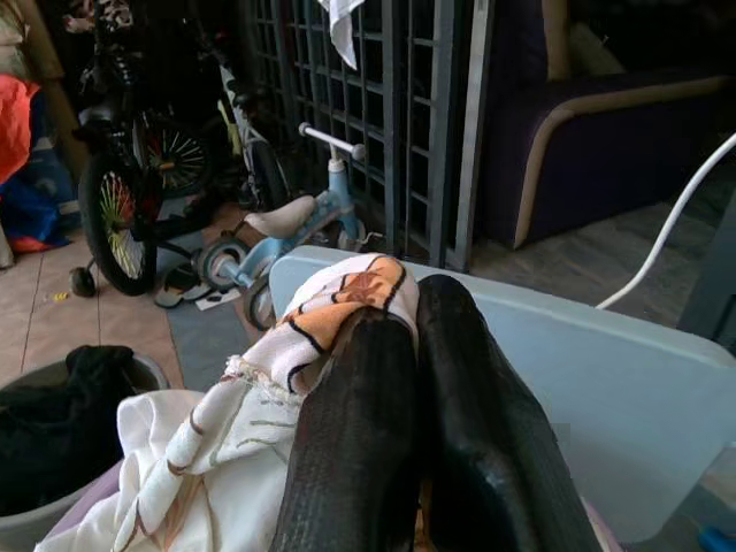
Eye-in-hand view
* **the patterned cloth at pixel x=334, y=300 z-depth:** 85 millimeters
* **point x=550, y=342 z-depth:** 346 millimeters
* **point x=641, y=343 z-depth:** 318 millimeters
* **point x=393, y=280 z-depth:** 89 millimeters
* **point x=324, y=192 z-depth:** 1376 millimeters
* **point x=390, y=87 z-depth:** 1214 millimeters
